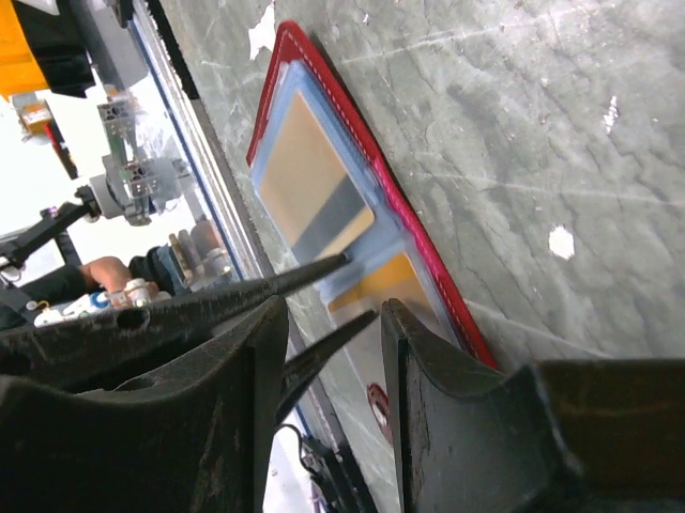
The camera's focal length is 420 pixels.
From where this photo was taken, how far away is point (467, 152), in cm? approx. 11.0 centimetres
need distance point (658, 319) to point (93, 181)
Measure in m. approx. 1.126 metres
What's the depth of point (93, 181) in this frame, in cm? approx. 97.6 centimetres
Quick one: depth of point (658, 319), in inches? approx. 3.3 inches
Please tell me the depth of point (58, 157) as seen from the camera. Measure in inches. approx. 96.1 inches
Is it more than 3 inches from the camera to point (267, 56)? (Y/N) Y
